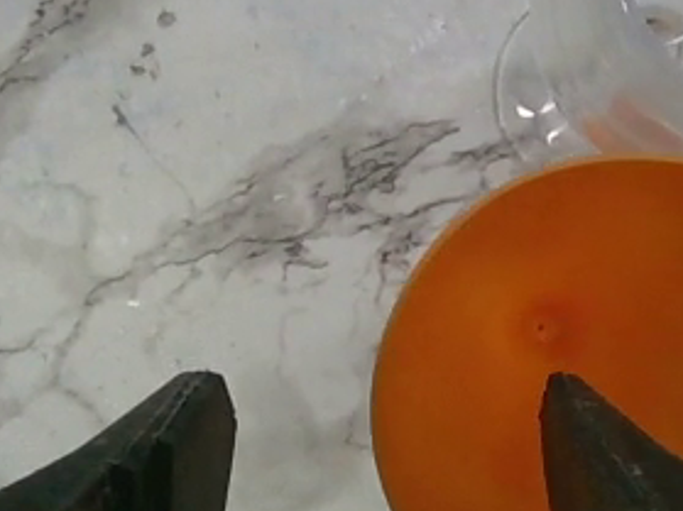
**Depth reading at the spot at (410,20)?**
0.314 m

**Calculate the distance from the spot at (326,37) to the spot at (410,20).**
0.028 m

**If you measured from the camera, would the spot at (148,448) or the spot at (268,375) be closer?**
the spot at (148,448)

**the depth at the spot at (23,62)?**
0.327 m

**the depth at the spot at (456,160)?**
0.314 m

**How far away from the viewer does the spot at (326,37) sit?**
0.317 m

